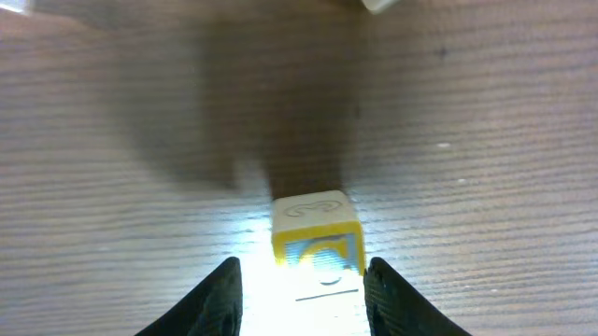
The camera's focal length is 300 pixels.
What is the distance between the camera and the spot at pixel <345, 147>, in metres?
The spot at pixel <345, 147> sits about 0.120 m away.
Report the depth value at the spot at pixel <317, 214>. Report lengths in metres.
It's 0.102 m away.
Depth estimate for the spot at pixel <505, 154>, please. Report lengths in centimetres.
The depth is 12.4 cm.
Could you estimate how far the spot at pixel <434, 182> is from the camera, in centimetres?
It's about 12.5 cm away.
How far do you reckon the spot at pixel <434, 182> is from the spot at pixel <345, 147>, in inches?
Approximately 1.6 in.
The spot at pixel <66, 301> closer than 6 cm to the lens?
No
